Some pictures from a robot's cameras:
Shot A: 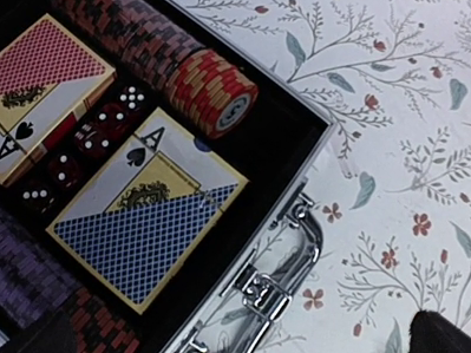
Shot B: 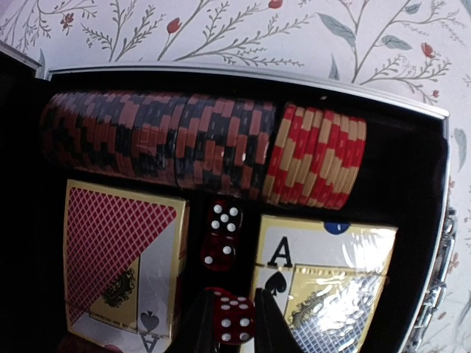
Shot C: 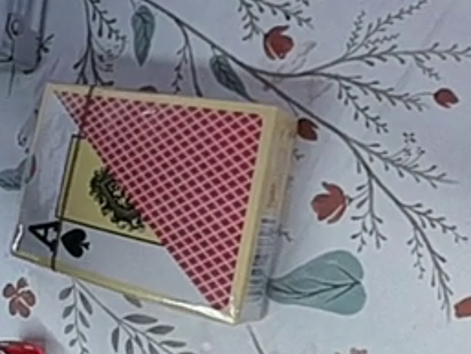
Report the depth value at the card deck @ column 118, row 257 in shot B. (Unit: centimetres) 10.3 cm
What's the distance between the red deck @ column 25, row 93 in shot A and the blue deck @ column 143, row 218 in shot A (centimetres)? 9.6 cm
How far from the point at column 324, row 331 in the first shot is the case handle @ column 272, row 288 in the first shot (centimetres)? 5.0 cm
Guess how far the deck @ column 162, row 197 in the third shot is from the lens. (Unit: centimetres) 19.2 cm
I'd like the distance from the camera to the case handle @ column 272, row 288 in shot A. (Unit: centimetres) 20.8 cm
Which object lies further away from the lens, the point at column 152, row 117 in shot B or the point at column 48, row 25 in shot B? The point at column 48, row 25 in shot B
